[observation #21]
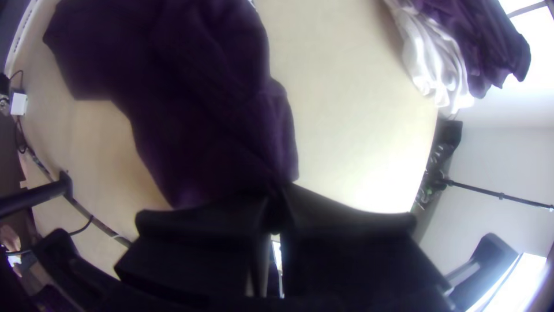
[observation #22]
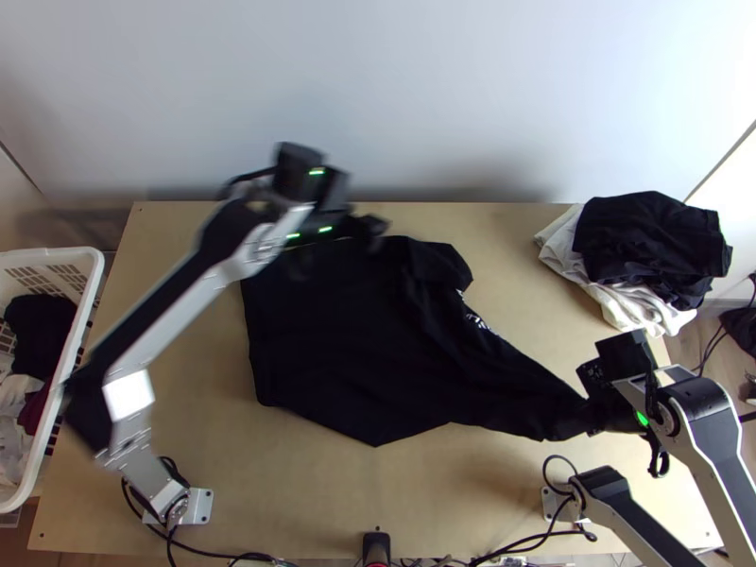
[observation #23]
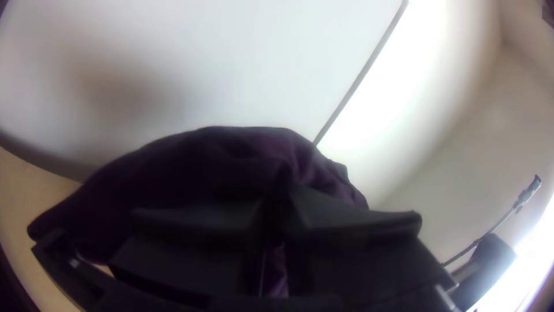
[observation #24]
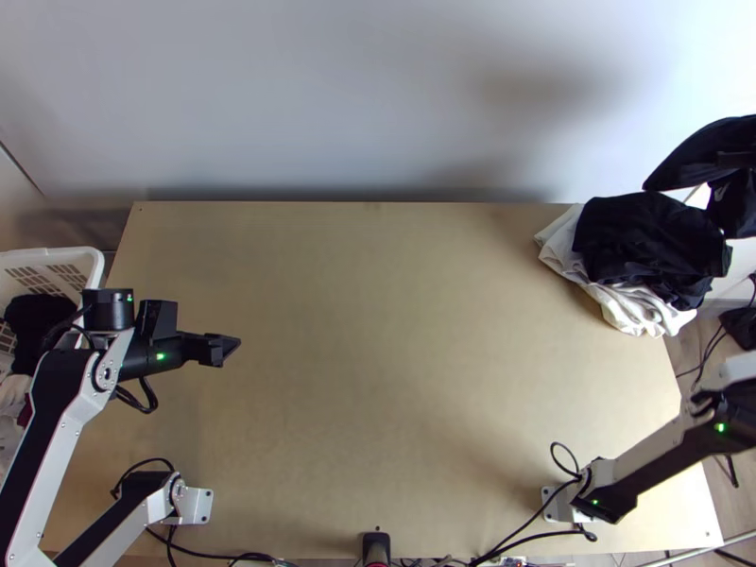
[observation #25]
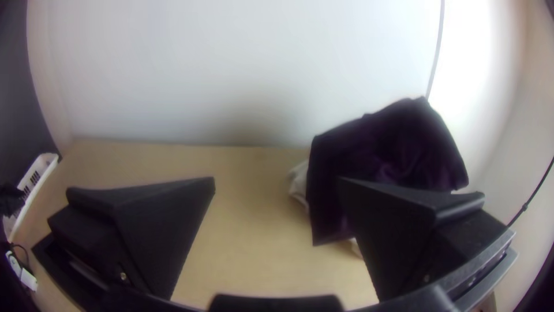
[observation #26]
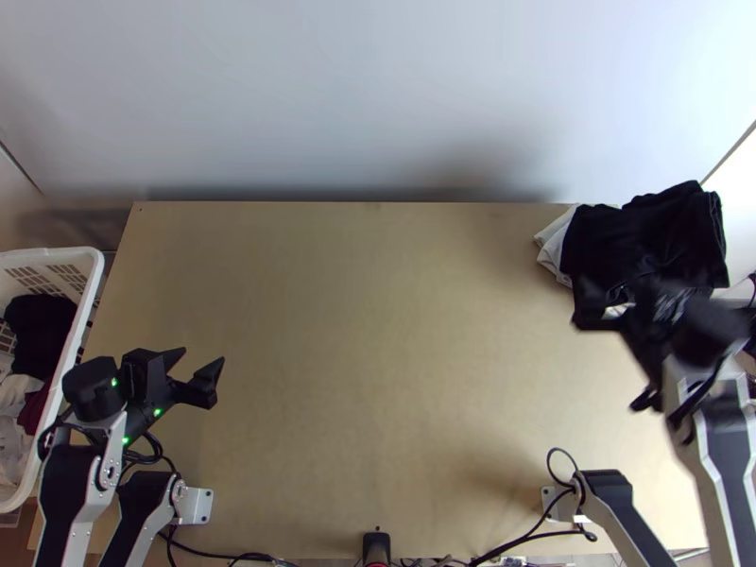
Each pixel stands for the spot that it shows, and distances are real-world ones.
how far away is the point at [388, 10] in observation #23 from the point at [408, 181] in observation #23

I'd say 110.1 cm.

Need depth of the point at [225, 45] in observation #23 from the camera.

Depth: 34.6 cm.

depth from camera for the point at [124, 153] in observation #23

Looks like 43.3 cm.

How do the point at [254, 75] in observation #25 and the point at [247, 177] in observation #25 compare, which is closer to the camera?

the point at [247, 177] in observation #25

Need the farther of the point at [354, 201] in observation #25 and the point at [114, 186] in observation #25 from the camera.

My answer is the point at [114, 186] in observation #25.

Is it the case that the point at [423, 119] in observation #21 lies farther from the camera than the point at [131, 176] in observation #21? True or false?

true

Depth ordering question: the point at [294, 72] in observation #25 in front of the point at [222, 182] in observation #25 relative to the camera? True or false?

false

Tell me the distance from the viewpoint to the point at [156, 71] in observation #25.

Close to 56.0 cm.

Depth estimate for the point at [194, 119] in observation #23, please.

Around 43.7 cm.

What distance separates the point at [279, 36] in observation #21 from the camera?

Roughly 24.2 cm.

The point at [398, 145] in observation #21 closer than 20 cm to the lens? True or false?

false

